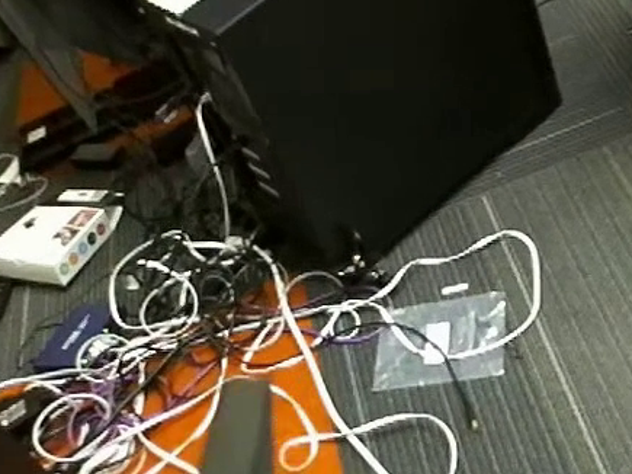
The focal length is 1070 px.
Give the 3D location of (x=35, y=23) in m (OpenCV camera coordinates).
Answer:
(-0.466, -0.354, 1.820)

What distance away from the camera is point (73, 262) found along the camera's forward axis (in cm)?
183.3

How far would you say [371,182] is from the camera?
5.116 feet

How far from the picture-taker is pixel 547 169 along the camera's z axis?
164.8 cm

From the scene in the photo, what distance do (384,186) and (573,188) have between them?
287mm

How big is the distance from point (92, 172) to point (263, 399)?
196.0 centimetres

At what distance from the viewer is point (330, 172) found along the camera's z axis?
4.952 feet

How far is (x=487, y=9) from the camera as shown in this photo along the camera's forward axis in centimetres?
158.3

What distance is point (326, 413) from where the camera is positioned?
1455 millimetres

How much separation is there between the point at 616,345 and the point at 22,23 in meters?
1.095

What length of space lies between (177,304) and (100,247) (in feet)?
0.880

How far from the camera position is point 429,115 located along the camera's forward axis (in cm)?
158.5

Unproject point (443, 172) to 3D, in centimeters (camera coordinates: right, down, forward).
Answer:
(19.8, -9.9, 164.1)

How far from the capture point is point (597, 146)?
1.646 metres

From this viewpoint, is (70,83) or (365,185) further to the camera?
(70,83)

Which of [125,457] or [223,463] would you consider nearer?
[223,463]

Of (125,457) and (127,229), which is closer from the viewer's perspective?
(125,457)

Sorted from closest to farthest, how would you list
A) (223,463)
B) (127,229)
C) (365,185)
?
(223,463)
(365,185)
(127,229)

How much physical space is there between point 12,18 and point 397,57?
683 millimetres

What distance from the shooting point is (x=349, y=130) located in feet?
4.944

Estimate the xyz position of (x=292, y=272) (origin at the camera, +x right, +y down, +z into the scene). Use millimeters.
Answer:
(-35, 56, 1643)

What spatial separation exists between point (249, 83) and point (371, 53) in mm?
197

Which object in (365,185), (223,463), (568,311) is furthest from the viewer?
(365,185)
